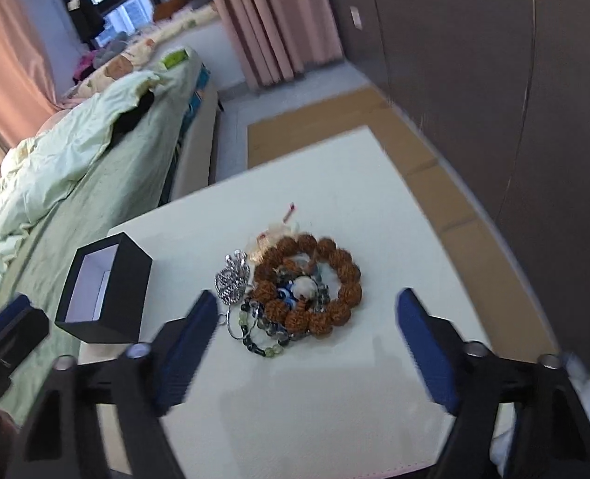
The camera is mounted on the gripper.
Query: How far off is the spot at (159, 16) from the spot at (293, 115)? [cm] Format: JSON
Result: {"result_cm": 161.4}
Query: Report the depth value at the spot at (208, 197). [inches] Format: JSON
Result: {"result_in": 14.8}
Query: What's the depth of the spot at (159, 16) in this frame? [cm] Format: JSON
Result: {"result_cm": 157.1}
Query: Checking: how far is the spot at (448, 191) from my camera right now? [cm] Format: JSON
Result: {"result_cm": 78.5}
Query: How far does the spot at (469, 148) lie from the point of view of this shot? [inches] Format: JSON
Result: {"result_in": 26.1}
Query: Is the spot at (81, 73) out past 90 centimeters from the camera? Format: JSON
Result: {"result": true}
